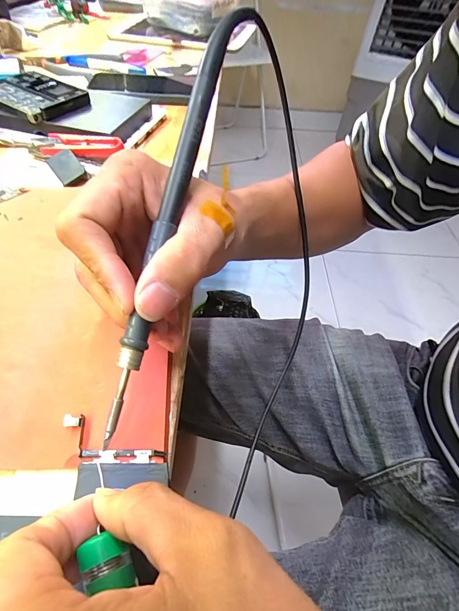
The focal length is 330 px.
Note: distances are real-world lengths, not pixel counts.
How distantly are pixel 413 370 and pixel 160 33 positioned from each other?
703 mm

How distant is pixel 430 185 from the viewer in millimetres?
295

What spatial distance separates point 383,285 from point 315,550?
3.549 ft

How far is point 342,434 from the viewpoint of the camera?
362 millimetres

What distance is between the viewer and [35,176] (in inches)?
12.48

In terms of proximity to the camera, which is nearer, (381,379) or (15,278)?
(15,278)

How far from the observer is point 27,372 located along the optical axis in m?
0.170

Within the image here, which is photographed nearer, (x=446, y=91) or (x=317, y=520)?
(x=446, y=91)

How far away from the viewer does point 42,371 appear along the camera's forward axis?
17.2cm

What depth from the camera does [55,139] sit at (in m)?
0.334

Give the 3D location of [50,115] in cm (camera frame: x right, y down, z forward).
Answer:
(-18.8, -19.3, 35.2)

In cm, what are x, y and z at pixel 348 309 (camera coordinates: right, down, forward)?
(40.4, 3.2, 120.8)

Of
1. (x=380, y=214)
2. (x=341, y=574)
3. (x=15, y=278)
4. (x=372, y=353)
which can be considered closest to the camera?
(x=15, y=278)

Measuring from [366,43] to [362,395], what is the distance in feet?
5.416

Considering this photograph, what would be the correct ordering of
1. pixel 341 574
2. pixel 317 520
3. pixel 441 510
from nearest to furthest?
pixel 341 574 → pixel 441 510 → pixel 317 520

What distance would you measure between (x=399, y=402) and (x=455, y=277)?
1173 millimetres

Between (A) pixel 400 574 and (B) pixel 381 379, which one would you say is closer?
(A) pixel 400 574

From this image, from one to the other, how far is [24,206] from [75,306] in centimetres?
12.9

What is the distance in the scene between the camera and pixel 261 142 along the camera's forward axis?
85.13 inches

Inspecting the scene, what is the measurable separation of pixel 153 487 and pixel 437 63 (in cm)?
31.7

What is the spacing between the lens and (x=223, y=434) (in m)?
0.458

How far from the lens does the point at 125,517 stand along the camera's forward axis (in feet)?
0.310

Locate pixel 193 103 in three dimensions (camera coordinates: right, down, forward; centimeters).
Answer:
(-1.9, -9.5, 17.2)
